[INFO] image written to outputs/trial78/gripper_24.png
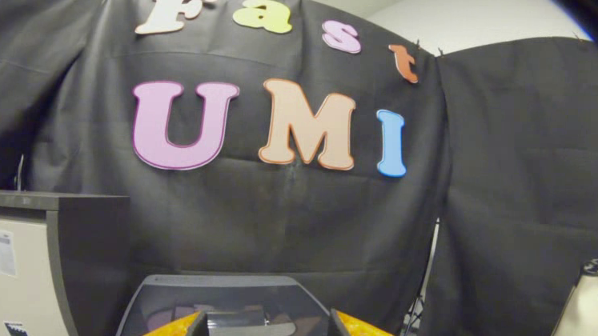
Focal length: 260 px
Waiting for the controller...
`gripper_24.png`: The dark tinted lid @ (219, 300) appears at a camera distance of 41.6 cm.
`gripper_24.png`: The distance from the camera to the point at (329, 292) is 66.5 cm.
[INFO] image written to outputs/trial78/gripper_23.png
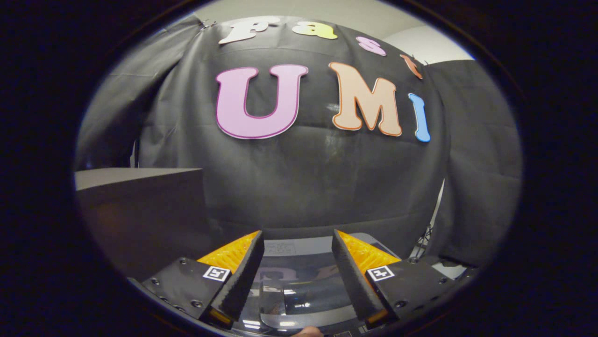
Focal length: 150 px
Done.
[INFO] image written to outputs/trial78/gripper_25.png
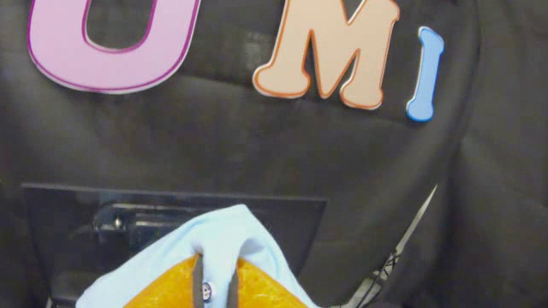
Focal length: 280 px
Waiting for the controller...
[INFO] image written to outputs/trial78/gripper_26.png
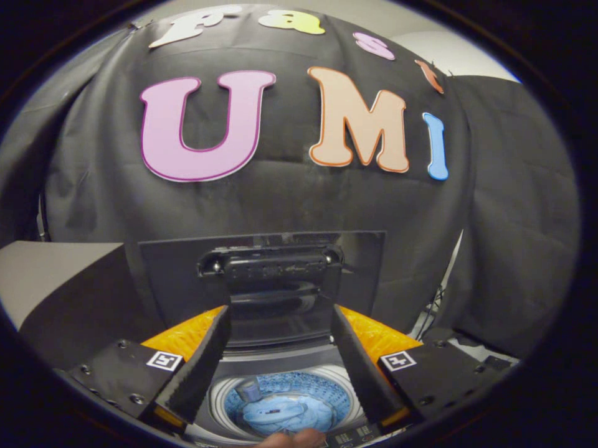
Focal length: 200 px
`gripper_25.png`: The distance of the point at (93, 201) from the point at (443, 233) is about 107.8 cm.
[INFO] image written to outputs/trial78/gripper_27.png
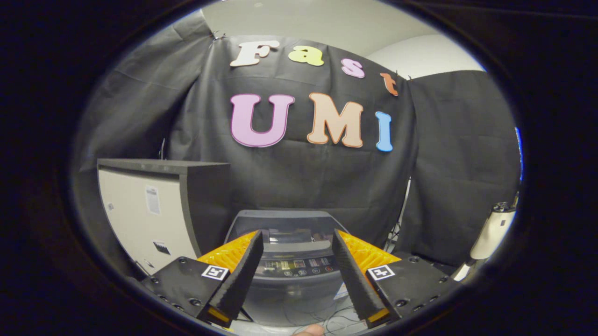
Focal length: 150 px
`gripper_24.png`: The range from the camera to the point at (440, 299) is 88.1 cm.
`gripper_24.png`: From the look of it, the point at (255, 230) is 60.8 cm from the camera.
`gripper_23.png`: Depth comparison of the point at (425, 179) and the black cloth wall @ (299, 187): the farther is the point at (425, 179).
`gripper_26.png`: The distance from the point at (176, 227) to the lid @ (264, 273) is 26.6 cm.
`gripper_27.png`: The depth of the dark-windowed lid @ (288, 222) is 48.8 cm.
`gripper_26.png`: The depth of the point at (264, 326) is 28.9 cm.
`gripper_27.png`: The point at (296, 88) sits 57.6 cm from the camera.
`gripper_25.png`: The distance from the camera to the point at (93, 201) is 22.5 cm.
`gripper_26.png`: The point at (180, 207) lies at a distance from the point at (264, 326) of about 31.8 cm.
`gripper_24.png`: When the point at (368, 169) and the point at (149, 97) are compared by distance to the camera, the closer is the point at (149, 97).
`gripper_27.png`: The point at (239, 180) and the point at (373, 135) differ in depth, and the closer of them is the point at (239, 180).
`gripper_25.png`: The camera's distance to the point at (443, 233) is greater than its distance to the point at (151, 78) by 50.2 cm.
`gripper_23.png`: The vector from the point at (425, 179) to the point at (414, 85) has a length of 54.2 cm.
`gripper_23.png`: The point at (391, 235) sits 53.4 cm from the camera.
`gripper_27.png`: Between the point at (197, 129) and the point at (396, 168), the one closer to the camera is the point at (197, 129).
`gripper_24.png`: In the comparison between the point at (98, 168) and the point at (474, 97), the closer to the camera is the point at (98, 168).
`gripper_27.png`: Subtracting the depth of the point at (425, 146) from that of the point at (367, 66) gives -10.4 cm.
